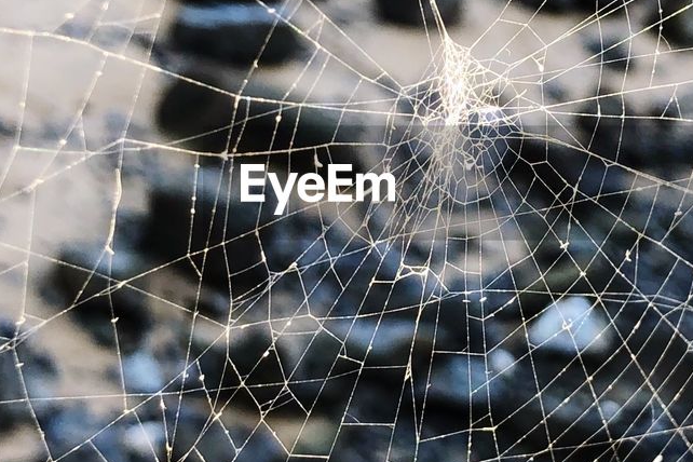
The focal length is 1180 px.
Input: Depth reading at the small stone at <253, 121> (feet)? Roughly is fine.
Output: 9 feet
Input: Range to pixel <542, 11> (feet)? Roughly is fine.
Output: 10 feet
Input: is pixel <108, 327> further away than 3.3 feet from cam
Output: Yes
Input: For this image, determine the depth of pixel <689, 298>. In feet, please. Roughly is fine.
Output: 10 feet
